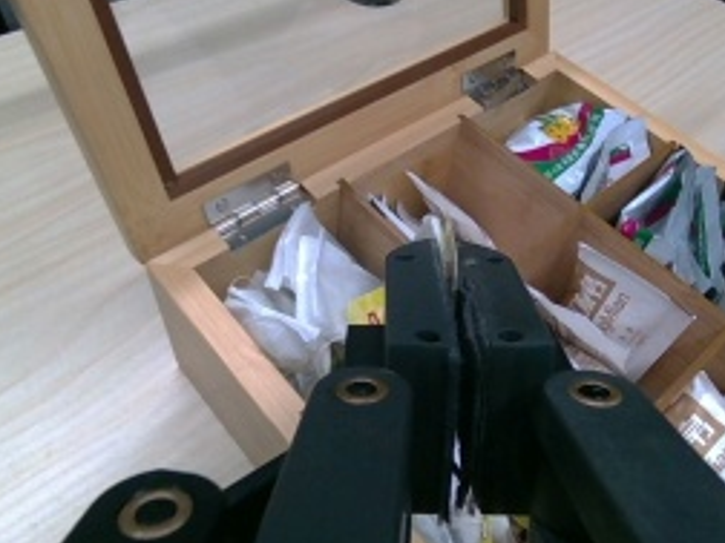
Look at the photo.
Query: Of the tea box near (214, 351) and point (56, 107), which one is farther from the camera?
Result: point (56, 107)
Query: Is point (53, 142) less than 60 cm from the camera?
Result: yes
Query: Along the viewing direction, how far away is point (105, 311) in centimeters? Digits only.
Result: 29.4
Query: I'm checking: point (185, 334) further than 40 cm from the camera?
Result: no
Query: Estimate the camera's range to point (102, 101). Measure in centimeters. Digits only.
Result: 19.4
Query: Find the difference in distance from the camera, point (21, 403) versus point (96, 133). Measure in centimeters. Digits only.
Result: 6.9
